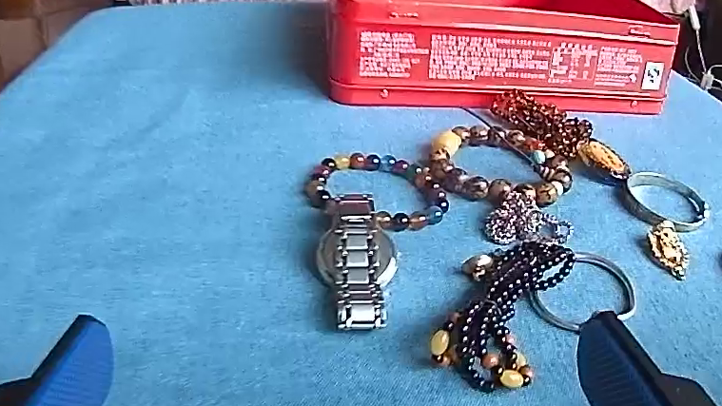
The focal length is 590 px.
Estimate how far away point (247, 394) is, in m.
0.172
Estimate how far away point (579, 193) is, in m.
0.285
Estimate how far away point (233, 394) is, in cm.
17.1
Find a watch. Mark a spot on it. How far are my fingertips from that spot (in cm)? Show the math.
Where the fingertips would meet: pixel (344, 303), depth ≈ 13.1 cm
Watch: pixel (358, 257), depth ≈ 22.0 cm
Forward = object depth − fingertip depth = 22.0 − 13.1 = 8.9 cm
Right of the fingertips ≈ 0.5 cm
Down from the fingertips ≈ 0.6 cm
Distance = √(forward² + right² + down²) = √(8.9² + 0.5² + 0.6²) = 8.9 cm
